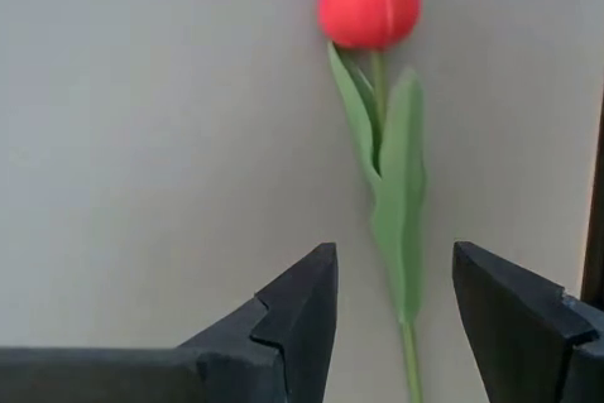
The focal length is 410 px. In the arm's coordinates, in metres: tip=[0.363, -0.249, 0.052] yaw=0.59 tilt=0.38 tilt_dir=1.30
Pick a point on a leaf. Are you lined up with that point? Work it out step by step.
Leaf: at (401, 187)
Going straight down, the gripper lands at: (350, 236)
Offset right in the picture ≈ 0.014 m
Offset up in the picture ≈ 0.019 m
Picture right, in the arm's axes = (cos(yaw), sin(yaw)) = (cos(0.59), sin(0.59)) = (0.831, 0.556)
Picture up, in the arm's axes = (-sin(yaw), cos(yaw)) = (-0.556, 0.831)
Move = offset right × picture right + offset up × picture up = 0.014 × (0.831, 0.556) + 0.019 × (-0.556, 0.831) = (0.001, 0.024) m
Goal = tip + move = (0.363, -0.249) + (0.001, 0.024) = (0.364, -0.225) m
Length of the move = √(0.001² + 0.024²) = 0.024 m
Lined up (within 0.02 m)? 0.024 ≥ 0.02, so no
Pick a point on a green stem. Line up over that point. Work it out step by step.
Green stem: at (407, 326)
Going straight down, the gripper lands at: (350, 236)
Offset right in the picture ≈ 0.022 m
Offset up in the picture ≈ -0.037 m
Picture right, in the arm's axes = (cos(yaw), sin(yaw)) = (cos(0.59), sin(0.59)) = (0.831, 0.556)
Picture up, in the arm's axes = (-sin(yaw), cos(yaw)) = (-0.556, 0.831)
Move = offset right × picture right + offset up × picture up = 0.022 × (0.831, 0.556) + (-0.037) × (-0.556, 0.831) = (0.039, -0.019) m
Goal = tip + move = (0.363, -0.249) + (0.039, -0.019) = (0.402, -0.268) m
Length of the move = √(0.039² + (-0.019)²) = 0.043 m
Lined up before moving (within 0.02 m)? 0.043 ≥ 0.02, so no
